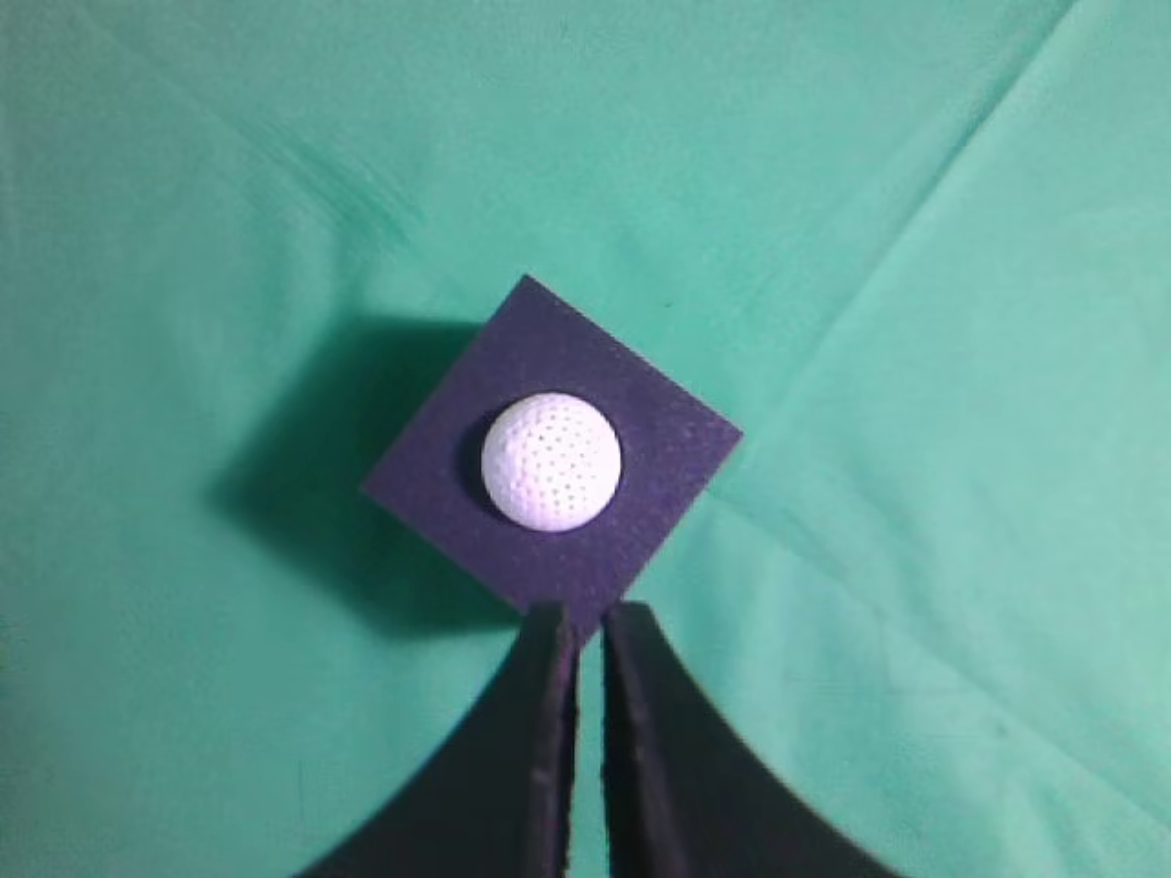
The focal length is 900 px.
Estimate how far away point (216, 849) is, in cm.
33.2
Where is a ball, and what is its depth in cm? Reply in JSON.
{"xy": [551, 463], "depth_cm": 24.6}
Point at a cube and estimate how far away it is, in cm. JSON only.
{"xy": [641, 460], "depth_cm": 25.7}
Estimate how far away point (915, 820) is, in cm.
31.9
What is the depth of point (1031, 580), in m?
0.325
